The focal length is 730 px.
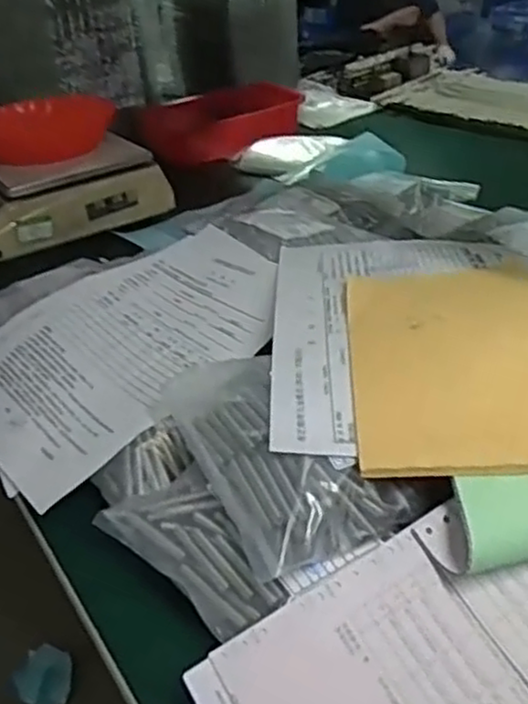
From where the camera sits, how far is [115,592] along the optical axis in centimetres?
52.1

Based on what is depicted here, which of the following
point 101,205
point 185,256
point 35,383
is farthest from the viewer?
point 101,205

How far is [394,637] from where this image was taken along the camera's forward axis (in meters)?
0.420

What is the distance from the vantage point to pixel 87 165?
40.61 inches

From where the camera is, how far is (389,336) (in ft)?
1.725

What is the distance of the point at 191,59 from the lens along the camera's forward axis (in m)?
1.642

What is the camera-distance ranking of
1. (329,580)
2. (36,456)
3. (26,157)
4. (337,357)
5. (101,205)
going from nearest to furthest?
(329,580) < (337,357) < (36,456) < (101,205) < (26,157)

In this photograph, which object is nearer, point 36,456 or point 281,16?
point 36,456

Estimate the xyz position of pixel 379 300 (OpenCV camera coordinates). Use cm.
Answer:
(8.8, -4.0, 56.2)

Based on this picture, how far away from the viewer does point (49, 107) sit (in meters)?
1.187

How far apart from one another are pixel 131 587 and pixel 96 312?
0.900 feet

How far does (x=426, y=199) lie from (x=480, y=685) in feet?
2.264

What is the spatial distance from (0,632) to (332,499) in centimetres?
127.4

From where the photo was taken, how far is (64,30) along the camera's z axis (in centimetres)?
130.3

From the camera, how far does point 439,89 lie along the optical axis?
1537mm

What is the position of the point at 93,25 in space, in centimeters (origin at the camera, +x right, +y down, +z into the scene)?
(-31.9, -61.4, 133.1)

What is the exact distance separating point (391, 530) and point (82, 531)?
0.223 m

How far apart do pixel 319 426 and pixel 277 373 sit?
63mm

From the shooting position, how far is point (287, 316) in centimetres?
58.0

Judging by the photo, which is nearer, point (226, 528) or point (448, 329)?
point (226, 528)

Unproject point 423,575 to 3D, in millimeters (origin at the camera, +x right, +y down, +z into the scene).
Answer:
(92, 130, 439)

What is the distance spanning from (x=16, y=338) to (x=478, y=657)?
1.585 feet

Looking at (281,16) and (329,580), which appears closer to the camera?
(329,580)
